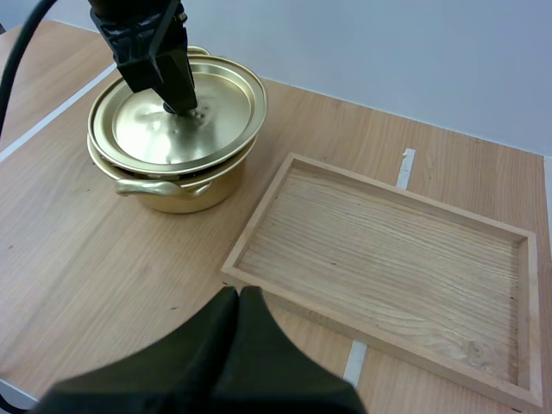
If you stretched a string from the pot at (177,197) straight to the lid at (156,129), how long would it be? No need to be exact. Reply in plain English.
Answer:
That's roughly 7 centimeters.
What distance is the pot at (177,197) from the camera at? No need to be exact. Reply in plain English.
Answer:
29 centimeters, roughly.
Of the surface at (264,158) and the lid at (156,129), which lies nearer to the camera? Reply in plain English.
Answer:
The lid at (156,129) sits closer.
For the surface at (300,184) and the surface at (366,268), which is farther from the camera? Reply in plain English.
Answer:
The surface at (300,184) is more distant.
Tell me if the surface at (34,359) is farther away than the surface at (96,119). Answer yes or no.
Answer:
no
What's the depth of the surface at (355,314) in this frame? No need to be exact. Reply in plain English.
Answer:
29 centimeters from the camera.
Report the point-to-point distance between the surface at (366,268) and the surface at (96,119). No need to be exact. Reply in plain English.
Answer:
~30 centimeters
